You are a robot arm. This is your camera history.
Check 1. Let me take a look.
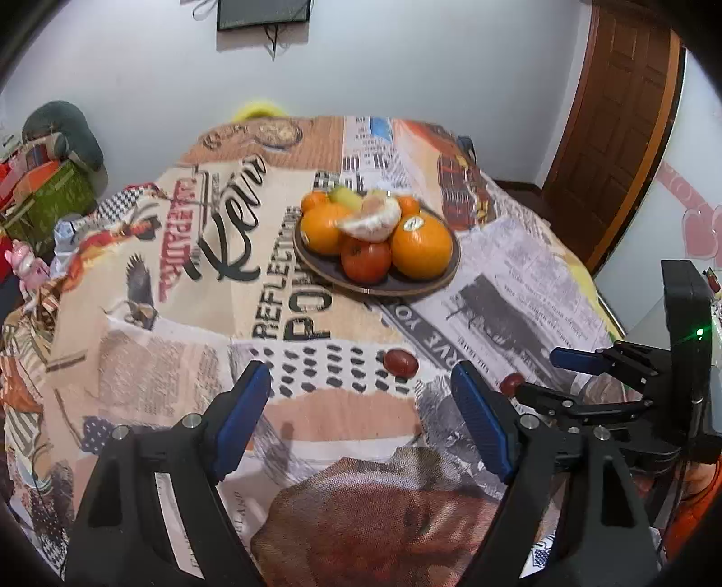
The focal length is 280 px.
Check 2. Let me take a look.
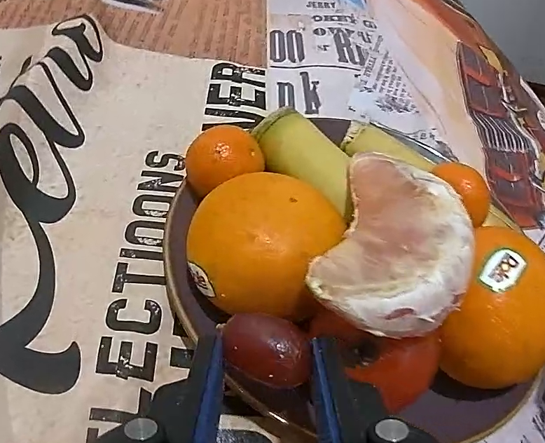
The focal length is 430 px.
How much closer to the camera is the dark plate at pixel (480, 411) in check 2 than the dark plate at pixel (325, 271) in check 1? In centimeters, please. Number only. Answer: 11.6
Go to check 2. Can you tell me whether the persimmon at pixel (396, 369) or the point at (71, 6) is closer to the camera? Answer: persimmon at pixel (396, 369)
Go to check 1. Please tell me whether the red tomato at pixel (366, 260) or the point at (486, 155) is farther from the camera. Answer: point at (486, 155)
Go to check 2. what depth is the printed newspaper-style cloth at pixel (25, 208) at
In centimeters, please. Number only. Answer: 18.5
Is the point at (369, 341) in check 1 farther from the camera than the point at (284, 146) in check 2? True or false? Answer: True
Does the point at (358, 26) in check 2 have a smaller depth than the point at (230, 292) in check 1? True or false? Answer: False
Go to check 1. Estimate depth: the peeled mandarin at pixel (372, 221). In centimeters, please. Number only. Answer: 23.2
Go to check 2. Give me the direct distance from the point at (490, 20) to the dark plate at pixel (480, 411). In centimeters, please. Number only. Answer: 178.7
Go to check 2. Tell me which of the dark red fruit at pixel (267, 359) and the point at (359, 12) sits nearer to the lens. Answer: dark red fruit at pixel (267, 359)
